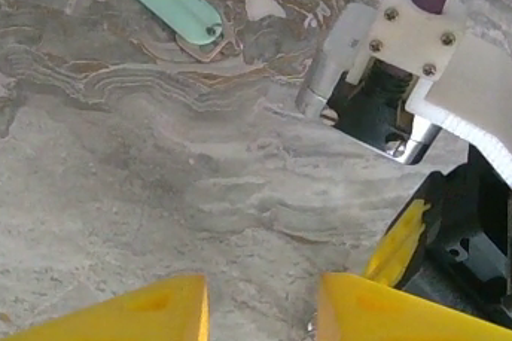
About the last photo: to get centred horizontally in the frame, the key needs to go right.
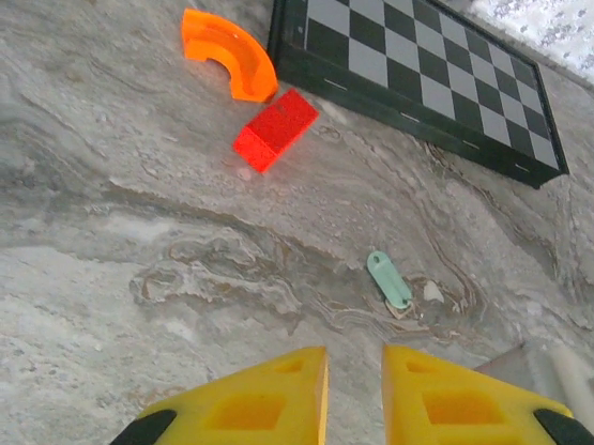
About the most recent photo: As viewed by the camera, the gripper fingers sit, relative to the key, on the left.
